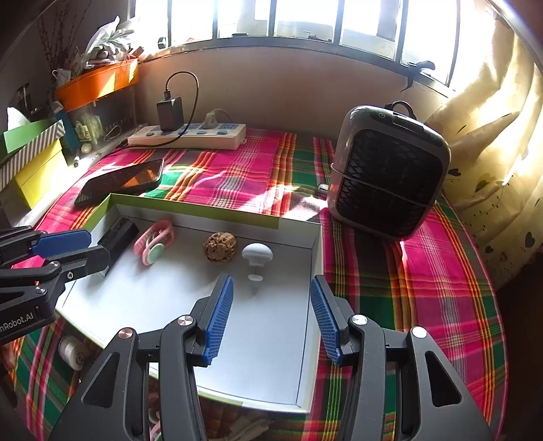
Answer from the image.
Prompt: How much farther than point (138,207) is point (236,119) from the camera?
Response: 25.3 cm

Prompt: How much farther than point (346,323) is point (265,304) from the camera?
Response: 8.6 cm

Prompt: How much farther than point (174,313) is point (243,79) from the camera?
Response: 23.6 cm

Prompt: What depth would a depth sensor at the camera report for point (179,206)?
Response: 18.8 cm

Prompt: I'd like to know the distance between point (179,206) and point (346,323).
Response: 17.4 cm

